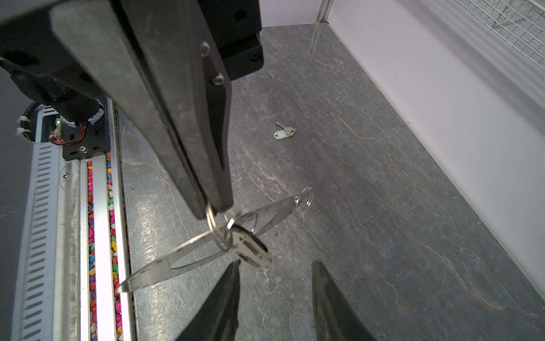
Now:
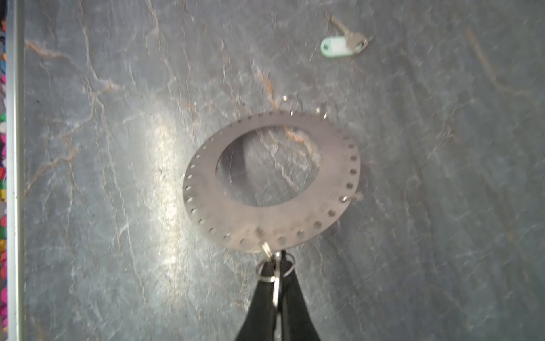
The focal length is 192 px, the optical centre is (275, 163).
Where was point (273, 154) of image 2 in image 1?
[262, 189]
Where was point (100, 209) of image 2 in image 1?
[174, 238]
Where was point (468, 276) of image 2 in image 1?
[374, 228]
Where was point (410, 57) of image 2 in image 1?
[316, 132]
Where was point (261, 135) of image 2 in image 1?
[254, 181]
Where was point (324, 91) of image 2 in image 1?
[280, 155]
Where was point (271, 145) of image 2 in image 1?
[260, 185]
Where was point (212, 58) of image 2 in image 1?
hidden
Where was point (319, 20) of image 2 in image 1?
[270, 124]
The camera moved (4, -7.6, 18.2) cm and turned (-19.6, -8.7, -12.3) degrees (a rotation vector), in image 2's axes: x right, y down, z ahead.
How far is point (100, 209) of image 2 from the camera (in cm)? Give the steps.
Match in image 1: (174, 238)
Lens distortion: small
Without the rotation = (174, 238) rotated by (19.6, 8.7, 12.3) degrees = (207, 149)
Shift in x = 207 - 100 = 107 px
Pixels from centre = 207 - 275 = -68 px
Depth = (focal length * move right - pixels from centre * move ahead) / shift = (192 * 4 - (-68) * 18.2) / 107 = (768 - (-1237.6)) / 107 = 2005.6 / 107 = 18.7 cm
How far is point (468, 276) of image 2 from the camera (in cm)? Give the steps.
Match in image 1: (374, 228)
Lens distortion: small, but non-square pixels can throw off triangulation
Estimated depth: about 20.6 cm
